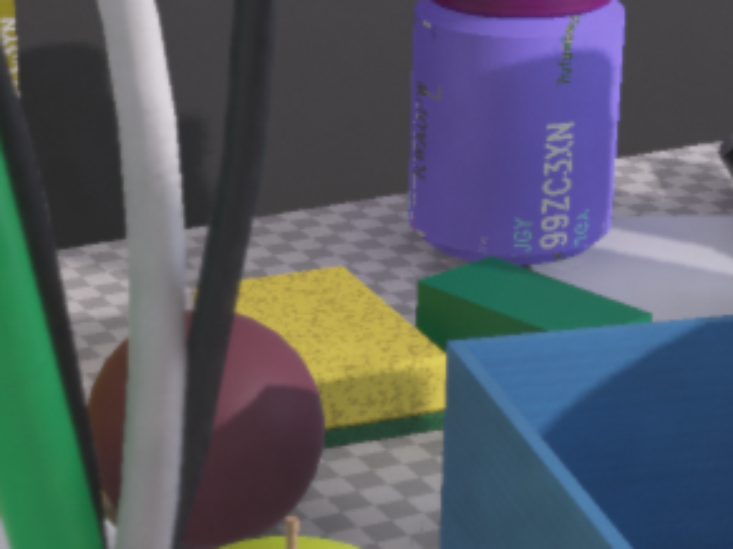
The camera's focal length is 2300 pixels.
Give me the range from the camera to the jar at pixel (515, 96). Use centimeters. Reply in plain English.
The depth of the jar at pixel (515, 96) is 81.7 cm.
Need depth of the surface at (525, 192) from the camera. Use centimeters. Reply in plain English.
Judging by eye, the surface at (525, 192) is 83.0 cm from the camera.
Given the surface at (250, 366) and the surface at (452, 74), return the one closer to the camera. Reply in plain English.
Out of the surface at (250, 366) and the surface at (452, 74), closest to the camera is the surface at (250, 366).
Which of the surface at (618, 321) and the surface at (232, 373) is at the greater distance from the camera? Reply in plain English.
Given the surface at (618, 321) and the surface at (232, 373), the farther one from the lens is the surface at (618, 321).
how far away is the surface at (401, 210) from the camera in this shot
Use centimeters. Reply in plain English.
The estimated depth of the surface at (401, 210) from the camera is 90.9 cm.
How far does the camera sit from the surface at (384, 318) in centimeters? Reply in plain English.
The estimated depth of the surface at (384, 318) from the camera is 73.9 cm.
